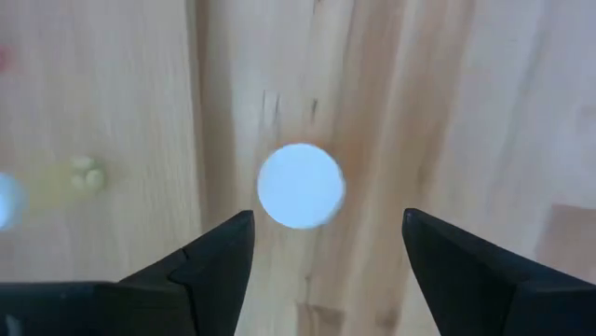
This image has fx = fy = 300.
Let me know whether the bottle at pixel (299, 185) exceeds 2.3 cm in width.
yep
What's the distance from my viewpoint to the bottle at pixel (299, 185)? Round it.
0.16 m
